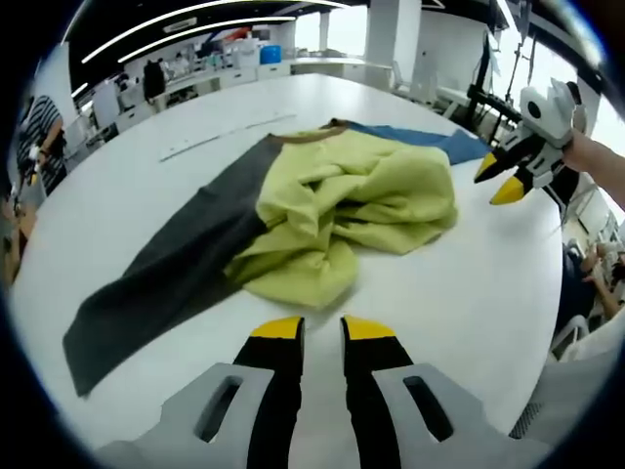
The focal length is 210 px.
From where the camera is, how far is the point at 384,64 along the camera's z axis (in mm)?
2781

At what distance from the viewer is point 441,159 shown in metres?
0.166

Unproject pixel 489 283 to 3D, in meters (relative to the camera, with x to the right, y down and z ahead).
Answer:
(0.165, 0.053, 0.146)

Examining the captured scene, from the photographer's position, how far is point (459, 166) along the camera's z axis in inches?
11.14

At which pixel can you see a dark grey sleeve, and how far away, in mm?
(162, 279), 126 mm

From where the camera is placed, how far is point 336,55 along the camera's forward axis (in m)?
3.417

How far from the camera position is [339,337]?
0.124m

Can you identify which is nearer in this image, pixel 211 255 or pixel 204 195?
pixel 211 255

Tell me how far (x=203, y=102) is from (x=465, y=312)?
2.758 feet

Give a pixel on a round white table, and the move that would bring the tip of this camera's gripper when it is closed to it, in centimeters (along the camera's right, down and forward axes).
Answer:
(459, 293), offset (12.2, 0.4, 1.9)

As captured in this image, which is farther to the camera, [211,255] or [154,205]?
[154,205]

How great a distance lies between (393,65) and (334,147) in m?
3.448

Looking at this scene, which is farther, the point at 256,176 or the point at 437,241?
the point at 256,176

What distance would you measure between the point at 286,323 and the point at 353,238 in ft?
0.296

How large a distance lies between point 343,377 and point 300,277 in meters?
0.075

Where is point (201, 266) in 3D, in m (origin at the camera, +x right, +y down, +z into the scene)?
(-0.089, 0.027, 0.135)

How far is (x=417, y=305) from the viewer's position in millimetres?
139

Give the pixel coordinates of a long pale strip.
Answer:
(224,135)

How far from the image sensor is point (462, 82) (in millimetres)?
2385

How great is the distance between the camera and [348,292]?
5.77 inches
